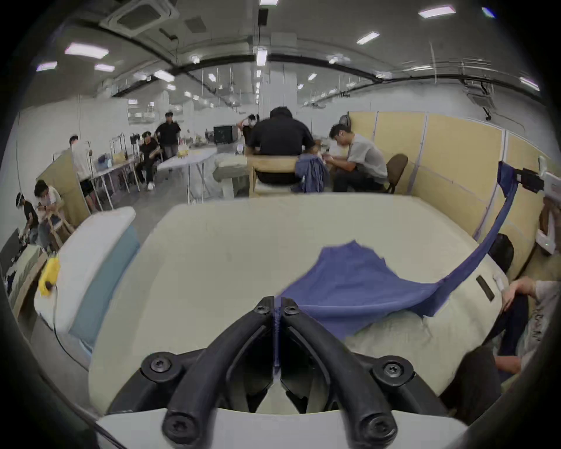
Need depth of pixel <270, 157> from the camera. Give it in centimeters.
I'd say 105.0cm.
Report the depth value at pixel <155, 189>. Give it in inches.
I'd say 110.7in.
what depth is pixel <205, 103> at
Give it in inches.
Depth: 207.4in.
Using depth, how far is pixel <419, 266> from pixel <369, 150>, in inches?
I get 48.7in.
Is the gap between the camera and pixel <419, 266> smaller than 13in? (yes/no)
No.
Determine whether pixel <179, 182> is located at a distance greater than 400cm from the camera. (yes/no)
No.
